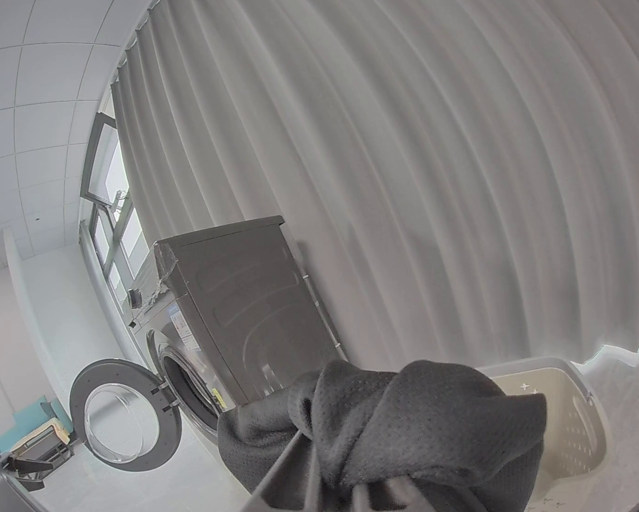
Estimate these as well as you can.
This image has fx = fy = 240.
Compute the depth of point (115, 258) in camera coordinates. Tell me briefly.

Somewhere near 263.7 cm.

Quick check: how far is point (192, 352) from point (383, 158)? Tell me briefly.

Roughly 74.8 cm in a straight line.

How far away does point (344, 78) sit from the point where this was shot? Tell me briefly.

Close to 68.9 cm.

